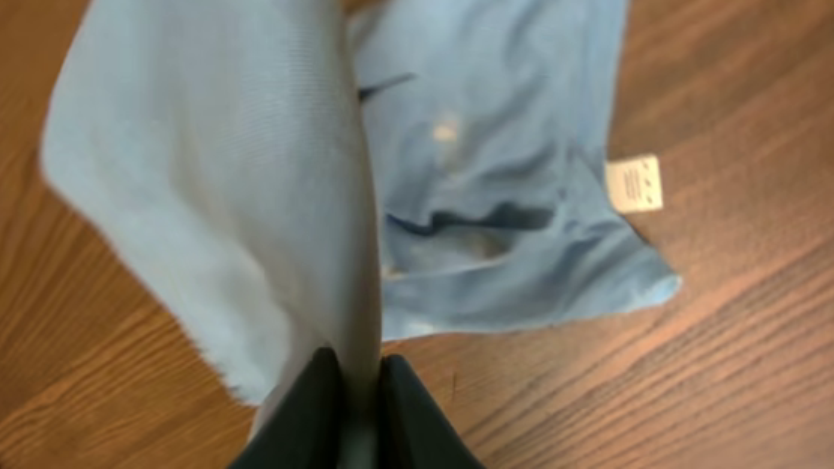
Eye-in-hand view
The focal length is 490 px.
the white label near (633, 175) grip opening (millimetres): 24
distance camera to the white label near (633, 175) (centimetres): 23.1
